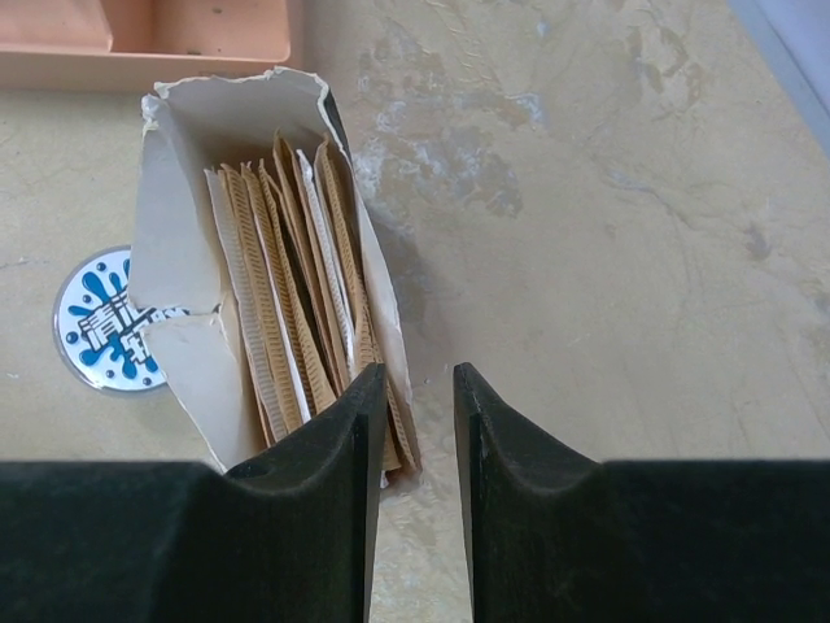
Depth to the orange organiser tray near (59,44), please. Use m. Leave out the unit. 0.248
Do you need to move left to be aligned with the orange organiser tray? Return a boolean. true
